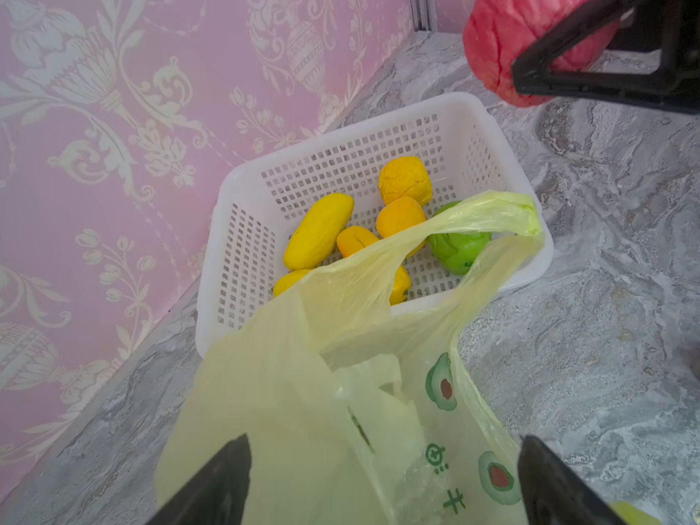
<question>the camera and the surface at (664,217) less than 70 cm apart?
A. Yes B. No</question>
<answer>A.</answer>
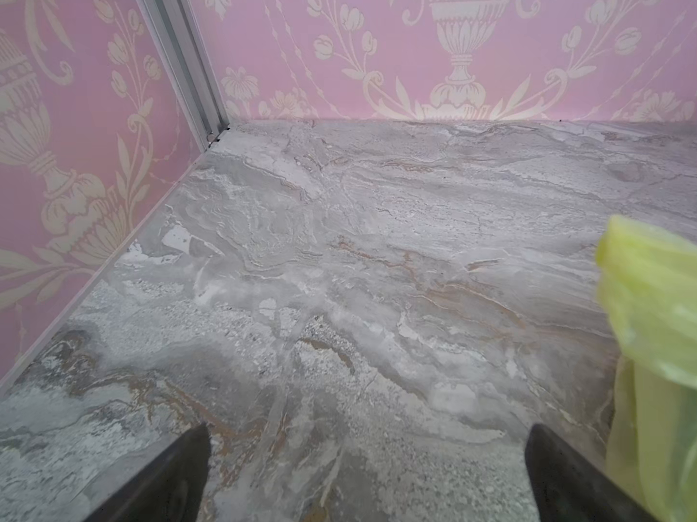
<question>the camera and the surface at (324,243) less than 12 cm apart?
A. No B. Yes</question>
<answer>A.</answer>
